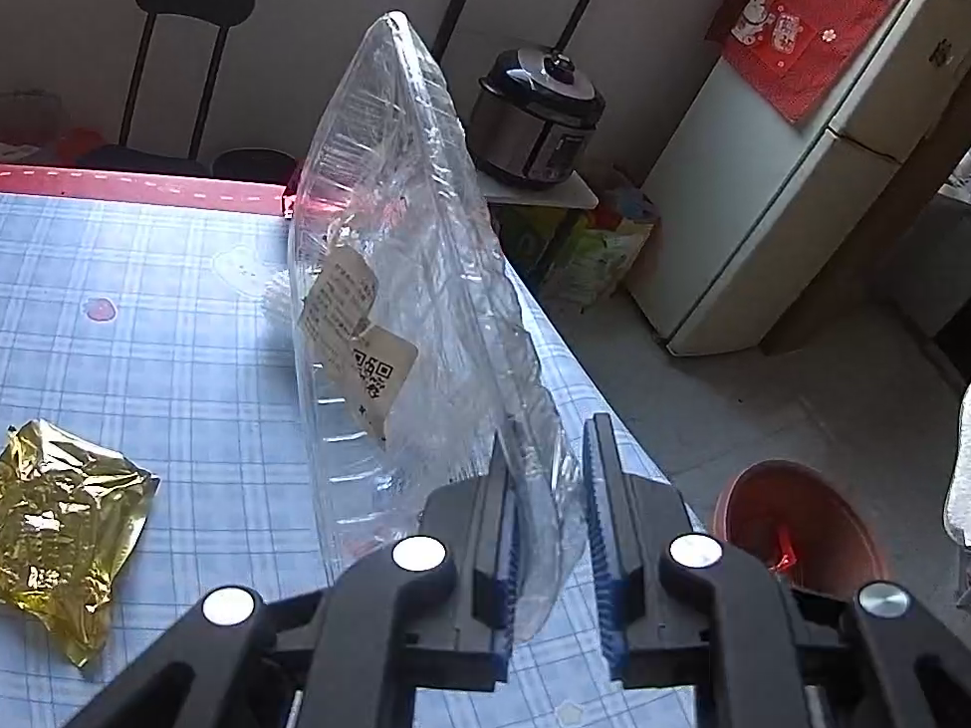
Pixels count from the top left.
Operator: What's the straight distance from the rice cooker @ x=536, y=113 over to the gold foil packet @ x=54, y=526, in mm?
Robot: Close to 1148mm.
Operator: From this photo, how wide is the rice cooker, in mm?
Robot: I'd say 256mm.
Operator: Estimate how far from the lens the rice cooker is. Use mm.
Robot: It's 1248mm away.
